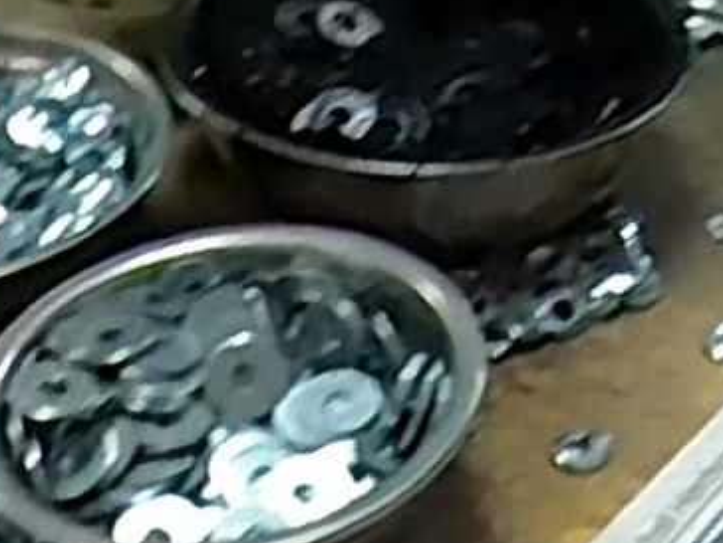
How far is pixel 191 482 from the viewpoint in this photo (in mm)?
539

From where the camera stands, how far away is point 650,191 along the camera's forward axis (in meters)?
0.76

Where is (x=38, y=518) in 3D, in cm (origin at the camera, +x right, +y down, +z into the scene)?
(-10.3, 7.8, 50.4)

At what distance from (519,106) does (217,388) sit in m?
0.31

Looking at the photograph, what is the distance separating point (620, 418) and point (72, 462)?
0.22 meters

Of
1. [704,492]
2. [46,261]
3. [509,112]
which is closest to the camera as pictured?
[704,492]

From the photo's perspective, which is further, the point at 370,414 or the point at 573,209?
the point at 573,209

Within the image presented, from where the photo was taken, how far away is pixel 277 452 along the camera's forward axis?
0.56m

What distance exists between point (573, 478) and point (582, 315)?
0.332ft

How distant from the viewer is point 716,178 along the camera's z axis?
2.547 ft

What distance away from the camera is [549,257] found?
700mm

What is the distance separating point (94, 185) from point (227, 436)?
0.607ft

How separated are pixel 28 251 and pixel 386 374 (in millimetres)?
188

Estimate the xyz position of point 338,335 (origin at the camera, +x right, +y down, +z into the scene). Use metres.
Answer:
(-0.008, 0.023, 0.574)

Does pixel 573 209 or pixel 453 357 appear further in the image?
pixel 573 209

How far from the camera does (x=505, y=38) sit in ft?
2.67

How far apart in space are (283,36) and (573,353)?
0.699 ft

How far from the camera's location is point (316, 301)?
0.59 meters

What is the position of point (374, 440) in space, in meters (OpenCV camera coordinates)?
(0.005, 0.060, 0.554)

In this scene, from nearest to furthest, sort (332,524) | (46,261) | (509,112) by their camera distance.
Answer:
(332,524)
(46,261)
(509,112)

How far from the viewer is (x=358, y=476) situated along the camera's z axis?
1.752 ft

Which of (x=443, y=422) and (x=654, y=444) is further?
(x=654, y=444)

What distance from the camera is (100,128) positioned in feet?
2.34
